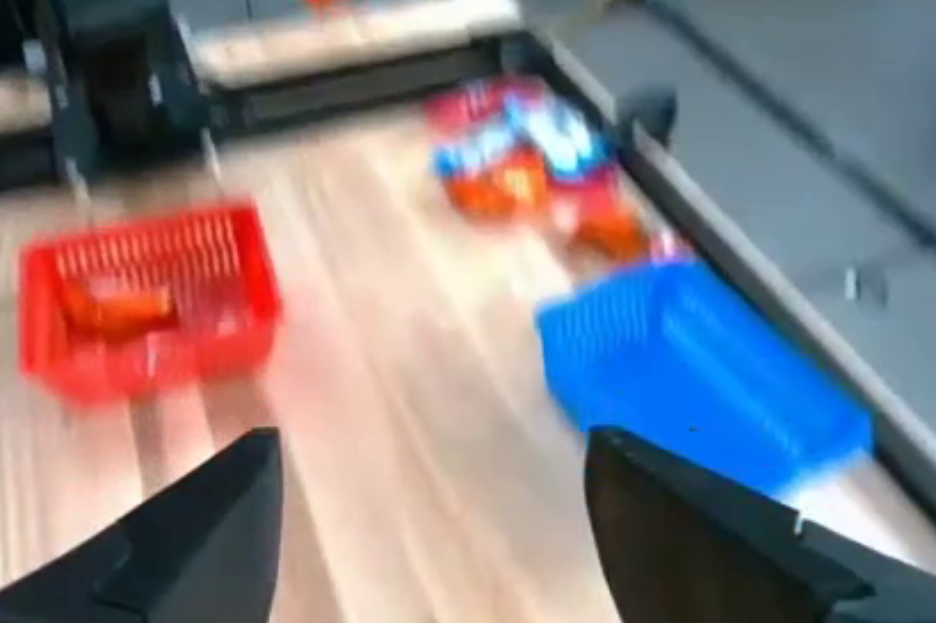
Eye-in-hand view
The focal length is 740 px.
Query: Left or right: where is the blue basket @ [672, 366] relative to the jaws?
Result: The blue basket? right.
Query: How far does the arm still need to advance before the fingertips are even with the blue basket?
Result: 0.341 metres or so.
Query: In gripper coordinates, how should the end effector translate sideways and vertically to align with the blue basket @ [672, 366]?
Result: It's 0.178 metres right and 0.132 metres down.
